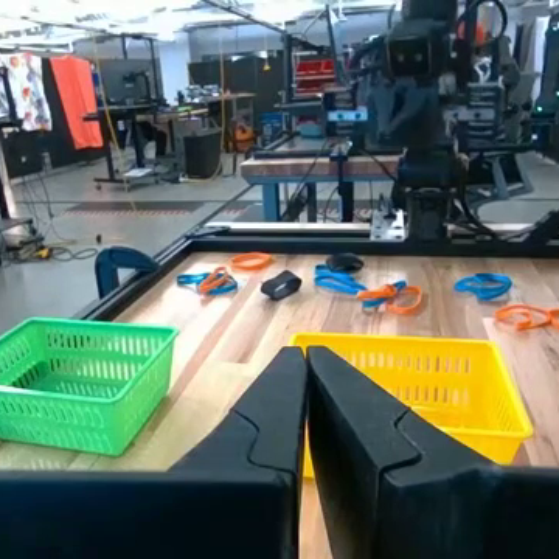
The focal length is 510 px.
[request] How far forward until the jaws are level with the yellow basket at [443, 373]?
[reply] 23.6 cm.
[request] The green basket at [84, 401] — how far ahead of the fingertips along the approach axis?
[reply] Around 19.9 cm to go.
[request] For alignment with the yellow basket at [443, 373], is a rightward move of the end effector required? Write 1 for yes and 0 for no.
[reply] 1
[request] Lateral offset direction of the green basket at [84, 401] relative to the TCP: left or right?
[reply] Should be left.
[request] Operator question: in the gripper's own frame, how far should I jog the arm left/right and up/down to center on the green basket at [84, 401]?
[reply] Move 13.3 cm to the left and 13.8 cm down.
